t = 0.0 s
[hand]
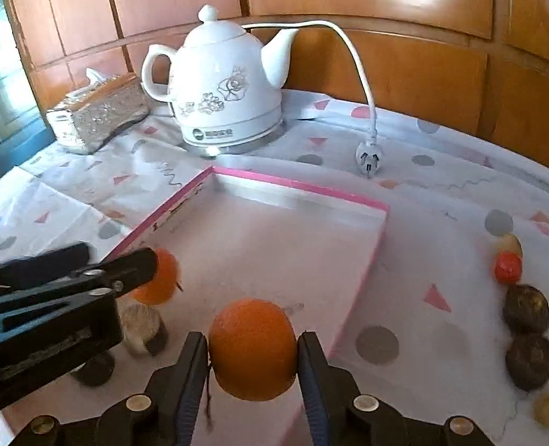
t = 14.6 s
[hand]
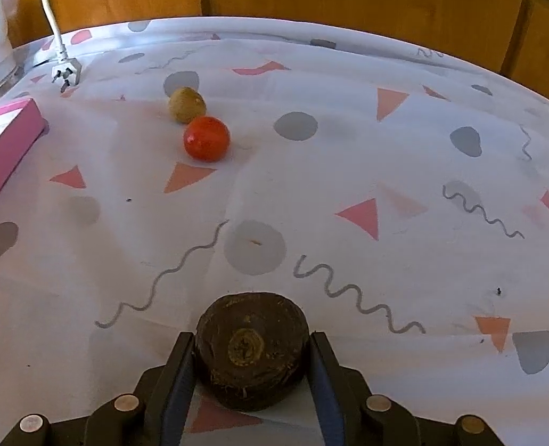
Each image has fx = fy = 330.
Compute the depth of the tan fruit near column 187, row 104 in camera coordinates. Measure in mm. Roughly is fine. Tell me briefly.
Approximately 211 mm.

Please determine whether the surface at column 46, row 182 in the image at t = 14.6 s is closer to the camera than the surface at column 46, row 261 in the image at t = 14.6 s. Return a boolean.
False

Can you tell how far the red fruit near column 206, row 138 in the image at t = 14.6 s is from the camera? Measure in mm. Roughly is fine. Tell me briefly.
185 mm or so.

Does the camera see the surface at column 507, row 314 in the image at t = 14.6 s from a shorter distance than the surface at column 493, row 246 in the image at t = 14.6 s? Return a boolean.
True

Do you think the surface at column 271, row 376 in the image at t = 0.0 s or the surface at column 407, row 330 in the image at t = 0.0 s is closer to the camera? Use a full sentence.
The closer one is the surface at column 271, row 376 in the image at t = 0.0 s.

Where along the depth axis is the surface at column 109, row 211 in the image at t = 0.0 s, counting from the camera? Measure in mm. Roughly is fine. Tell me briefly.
Around 345 mm.

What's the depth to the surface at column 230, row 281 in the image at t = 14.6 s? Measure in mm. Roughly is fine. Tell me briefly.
It's roughly 143 mm from the lens.

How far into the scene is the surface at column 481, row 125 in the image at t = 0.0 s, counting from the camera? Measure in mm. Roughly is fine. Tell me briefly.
Looks like 364 mm.

